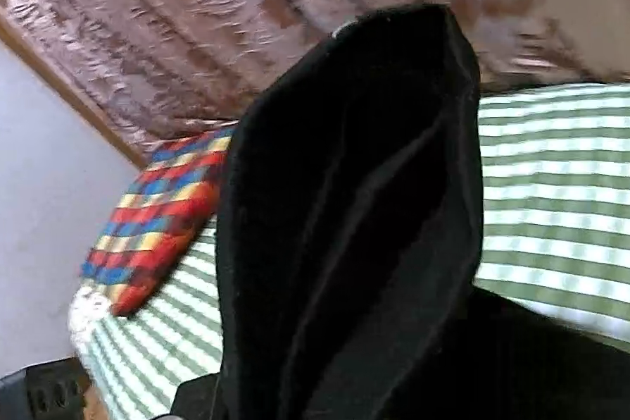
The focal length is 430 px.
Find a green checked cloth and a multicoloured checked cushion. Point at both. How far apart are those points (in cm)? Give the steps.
Green checked cloth: pixel (587, 210), depth ≈ 26.9 cm
Multicoloured checked cushion: pixel (160, 213), depth ≈ 75.6 cm
Offset across the image ≈ 43.7 cm
Depth offset = 75.6 − 26.9 = 48.7 cm
Total distance = √(offset across the image² + depth offset²) = √(43.7² + 48.7²) = 65.4 cm
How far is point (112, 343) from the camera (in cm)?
67.4
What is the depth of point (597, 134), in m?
0.295
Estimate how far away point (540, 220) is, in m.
0.298
